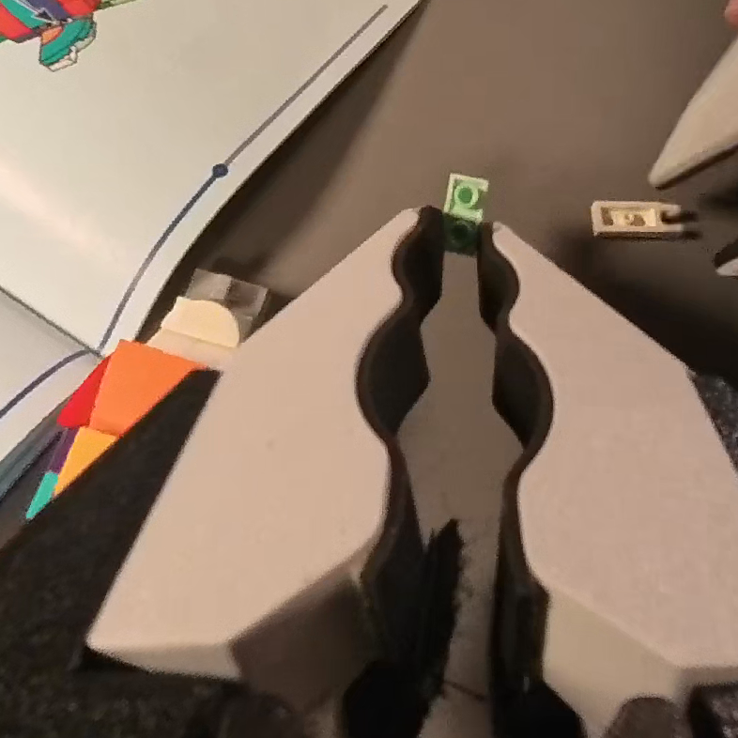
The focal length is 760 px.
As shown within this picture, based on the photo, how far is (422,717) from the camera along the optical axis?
5.87 inches

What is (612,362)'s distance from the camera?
0.312ft

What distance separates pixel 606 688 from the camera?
6.9 centimetres

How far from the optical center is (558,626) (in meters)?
0.07

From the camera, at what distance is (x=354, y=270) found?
0.378 ft

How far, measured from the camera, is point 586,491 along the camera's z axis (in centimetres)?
7.9
